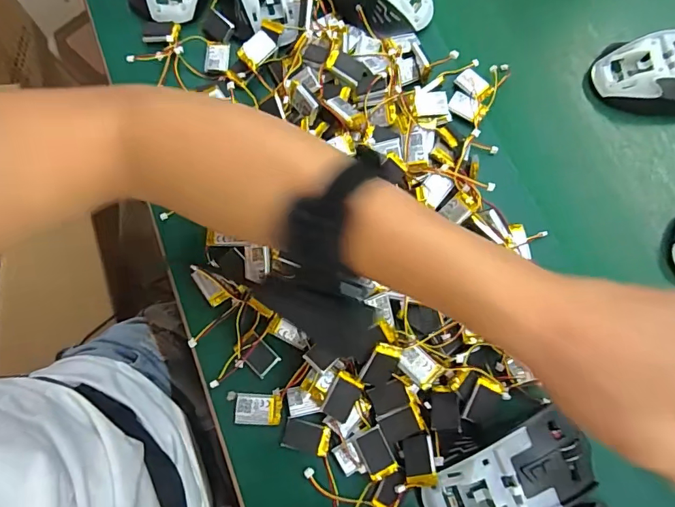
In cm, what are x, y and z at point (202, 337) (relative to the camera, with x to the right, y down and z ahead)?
(-10.2, 6.3, 33.7)

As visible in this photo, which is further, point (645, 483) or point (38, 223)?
point (645, 483)

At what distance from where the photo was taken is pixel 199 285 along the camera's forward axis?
342 mm

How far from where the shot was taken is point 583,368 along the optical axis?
6.83 inches

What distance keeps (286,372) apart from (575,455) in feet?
0.66

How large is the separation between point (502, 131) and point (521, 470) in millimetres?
274

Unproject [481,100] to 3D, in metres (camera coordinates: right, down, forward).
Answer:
(0.127, -0.135, 0.396)

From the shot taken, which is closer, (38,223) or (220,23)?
(38,223)

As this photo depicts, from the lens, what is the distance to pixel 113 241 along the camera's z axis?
1.16m

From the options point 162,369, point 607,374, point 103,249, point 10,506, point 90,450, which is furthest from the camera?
point 103,249

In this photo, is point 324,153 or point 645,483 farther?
point 645,483

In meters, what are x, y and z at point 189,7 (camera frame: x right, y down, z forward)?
(-0.138, -0.229, 0.419)

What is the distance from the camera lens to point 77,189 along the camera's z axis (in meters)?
0.22

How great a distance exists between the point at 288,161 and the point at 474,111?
9.60 inches

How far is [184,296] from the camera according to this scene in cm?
34.3

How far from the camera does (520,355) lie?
18.7 centimetres

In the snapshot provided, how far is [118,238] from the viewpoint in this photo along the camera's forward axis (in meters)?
1.15

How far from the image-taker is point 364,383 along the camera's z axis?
31.4cm

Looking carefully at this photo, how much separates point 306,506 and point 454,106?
0.34 m

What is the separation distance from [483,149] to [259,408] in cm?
27.7

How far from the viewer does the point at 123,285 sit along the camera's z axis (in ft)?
3.85

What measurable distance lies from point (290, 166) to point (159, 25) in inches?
11.56

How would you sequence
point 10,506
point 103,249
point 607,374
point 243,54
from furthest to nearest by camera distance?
1. point 103,249
2. point 243,54
3. point 10,506
4. point 607,374
